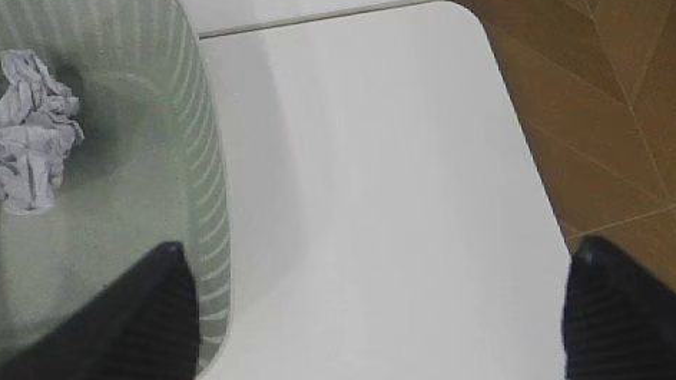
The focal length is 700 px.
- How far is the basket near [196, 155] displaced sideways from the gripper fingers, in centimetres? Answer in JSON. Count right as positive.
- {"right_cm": -9.8}
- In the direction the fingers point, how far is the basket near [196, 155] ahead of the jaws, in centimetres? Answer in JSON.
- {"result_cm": 25.4}
